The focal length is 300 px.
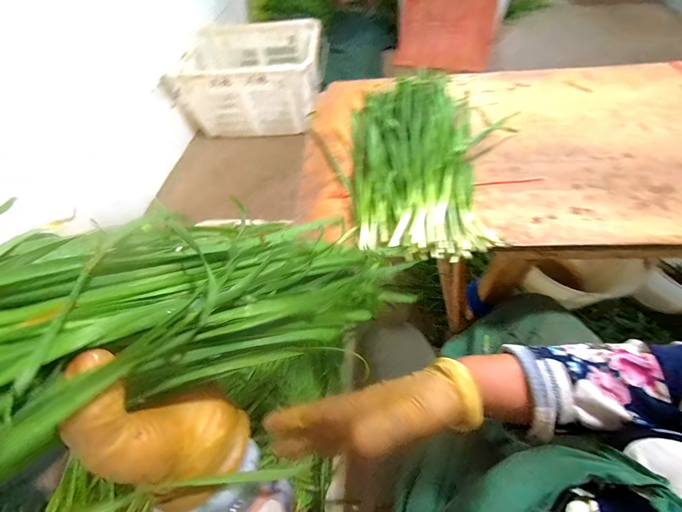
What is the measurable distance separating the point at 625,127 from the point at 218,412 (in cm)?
76.4

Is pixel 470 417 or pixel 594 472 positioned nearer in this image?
pixel 594 472

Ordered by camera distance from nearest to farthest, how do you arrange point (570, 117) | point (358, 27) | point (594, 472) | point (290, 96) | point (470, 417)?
point (594, 472) → point (470, 417) → point (570, 117) → point (290, 96) → point (358, 27)

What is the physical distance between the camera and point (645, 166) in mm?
475

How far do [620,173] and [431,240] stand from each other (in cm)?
35.5

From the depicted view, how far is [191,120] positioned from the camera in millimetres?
1594

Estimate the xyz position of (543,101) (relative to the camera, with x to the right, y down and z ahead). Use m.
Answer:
(0.394, -0.301, 0.574)

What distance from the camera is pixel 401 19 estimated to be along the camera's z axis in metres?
1.93

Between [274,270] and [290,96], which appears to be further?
[290,96]

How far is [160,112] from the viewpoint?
4.816ft

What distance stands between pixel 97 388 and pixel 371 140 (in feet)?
1.66

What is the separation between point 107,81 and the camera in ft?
4.47

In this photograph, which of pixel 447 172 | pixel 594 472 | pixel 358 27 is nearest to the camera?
pixel 594 472

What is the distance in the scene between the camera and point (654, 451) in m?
0.21

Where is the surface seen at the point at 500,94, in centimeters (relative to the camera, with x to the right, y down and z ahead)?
(33.5, -33.8, 62.0)

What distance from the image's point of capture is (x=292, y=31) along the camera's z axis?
1.57m

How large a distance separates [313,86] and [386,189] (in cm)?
126.2

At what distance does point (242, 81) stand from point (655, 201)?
1.51 m

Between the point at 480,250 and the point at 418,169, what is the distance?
5.79 inches

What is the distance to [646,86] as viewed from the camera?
587 millimetres

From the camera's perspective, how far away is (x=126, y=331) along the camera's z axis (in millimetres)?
151

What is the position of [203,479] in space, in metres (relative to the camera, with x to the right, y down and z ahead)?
(-0.086, 0.139, 0.184)

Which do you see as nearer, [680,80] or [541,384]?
[541,384]
